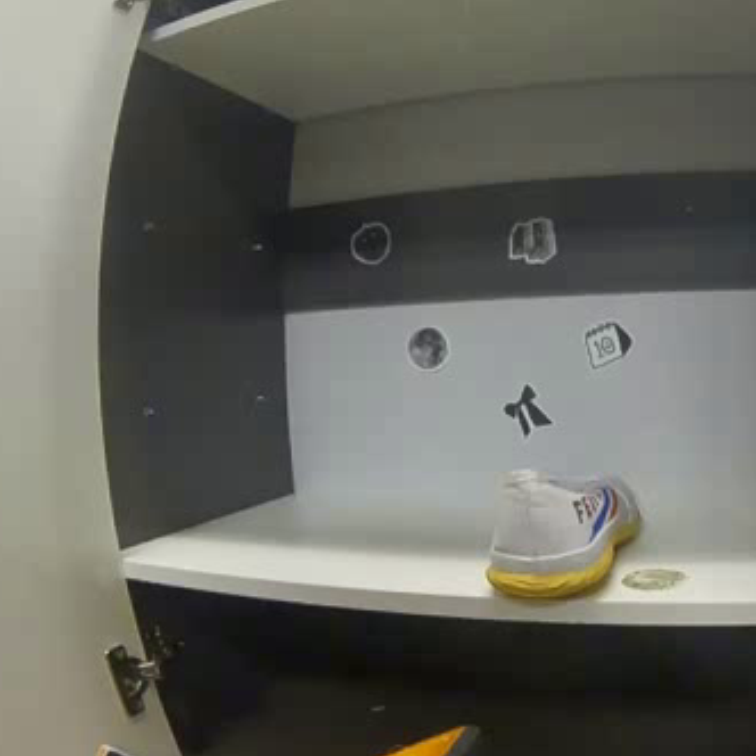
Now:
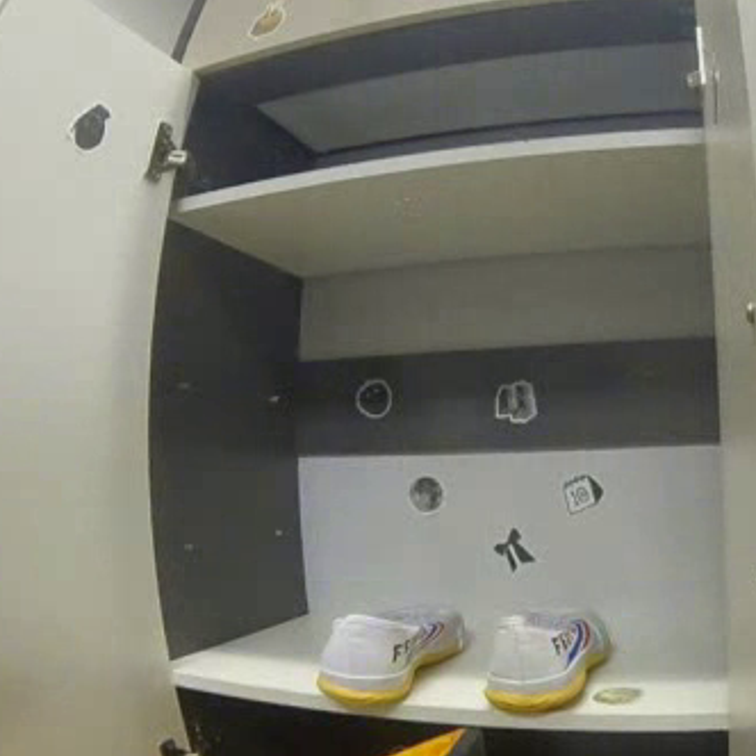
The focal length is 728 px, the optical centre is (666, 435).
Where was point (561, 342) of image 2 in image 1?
[586, 180]
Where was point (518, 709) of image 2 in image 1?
[529, 595]
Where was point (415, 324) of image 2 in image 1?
[419, 164]
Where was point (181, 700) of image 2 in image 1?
[133, 596]
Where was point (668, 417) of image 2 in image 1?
[710, 258]
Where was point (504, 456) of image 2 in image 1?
[518, 302]
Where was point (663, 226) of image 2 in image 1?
[706, 49]
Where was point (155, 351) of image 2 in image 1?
[117, 189]
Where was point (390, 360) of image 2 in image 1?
[390, 205]
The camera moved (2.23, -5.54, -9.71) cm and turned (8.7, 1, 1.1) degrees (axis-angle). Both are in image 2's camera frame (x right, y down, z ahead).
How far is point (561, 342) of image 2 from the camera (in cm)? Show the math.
In image 1: (586, 180)
Lens distortion: too large to triangulate
Depth by eye ≈ 77.0 cm
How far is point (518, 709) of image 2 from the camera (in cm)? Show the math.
In image 1: (529, 595)
Lens distortion: too large to triangulate
Depth by eye ≈ 47.3 cm
